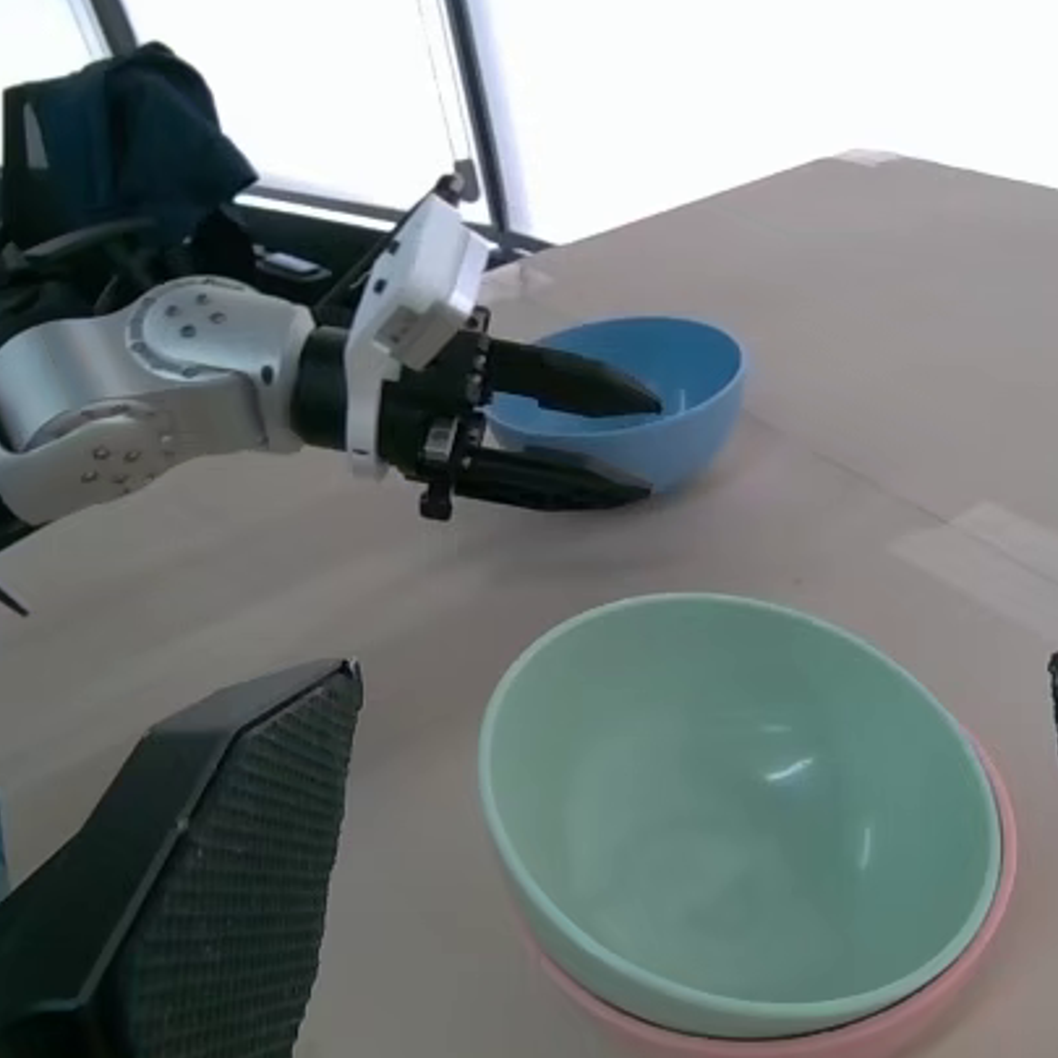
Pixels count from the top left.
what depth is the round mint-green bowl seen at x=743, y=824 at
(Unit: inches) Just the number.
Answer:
12.0
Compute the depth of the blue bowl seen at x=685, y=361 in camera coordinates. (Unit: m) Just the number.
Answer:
0.536
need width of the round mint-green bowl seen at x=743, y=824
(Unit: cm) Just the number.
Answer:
12.9
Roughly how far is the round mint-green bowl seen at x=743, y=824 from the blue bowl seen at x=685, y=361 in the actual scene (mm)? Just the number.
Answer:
295
